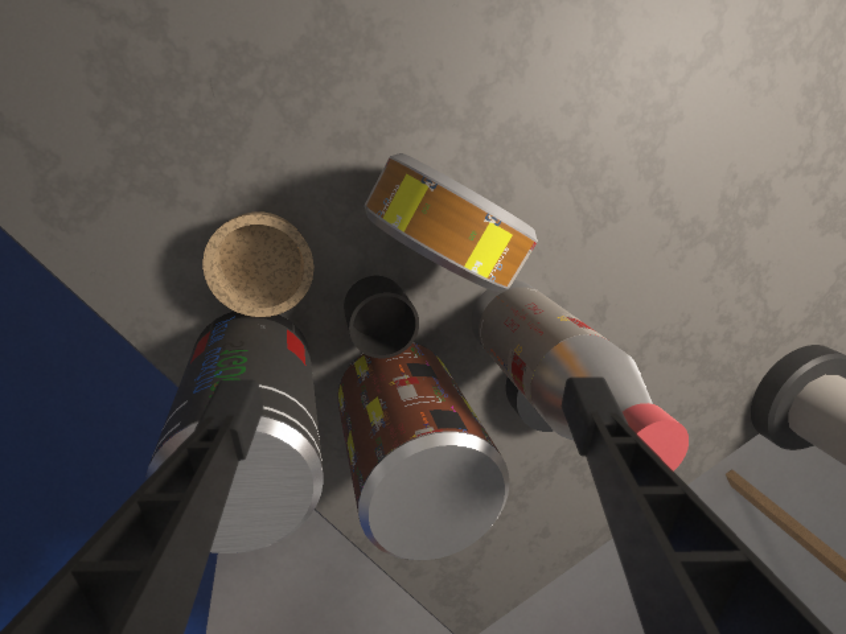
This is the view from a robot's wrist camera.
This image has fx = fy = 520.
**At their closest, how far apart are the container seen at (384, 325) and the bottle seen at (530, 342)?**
4.4 cm

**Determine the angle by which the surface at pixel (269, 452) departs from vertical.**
90°

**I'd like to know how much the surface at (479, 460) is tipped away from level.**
1°

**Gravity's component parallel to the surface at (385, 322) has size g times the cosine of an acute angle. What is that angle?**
90°

